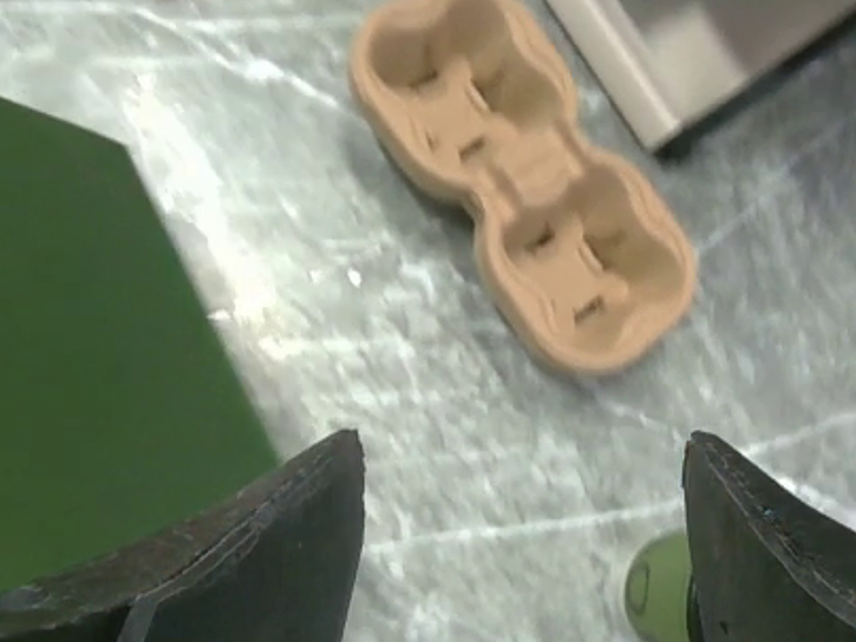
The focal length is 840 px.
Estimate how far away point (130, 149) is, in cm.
41.1
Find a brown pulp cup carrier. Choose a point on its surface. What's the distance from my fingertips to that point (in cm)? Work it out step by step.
Where the fingertips would meet: at (524, 448), depth ≈ 14.9 cm
Brown pulp cup carrier: at (465, 90), depth ≈ 46.3 cm
Forward = object depth − fingertip depth = 46.3 − 14.9 = 31.4 cm
Right of the fingertips ≈ -4.4 cm
Down from the fingertips ≈ -16.0 cm
Distance = √(forward² + right² + down²) = √(31.4² + (-4.4)² + (-16.0)²) = 35.5 cm
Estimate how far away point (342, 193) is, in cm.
44.6
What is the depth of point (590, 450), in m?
0.470
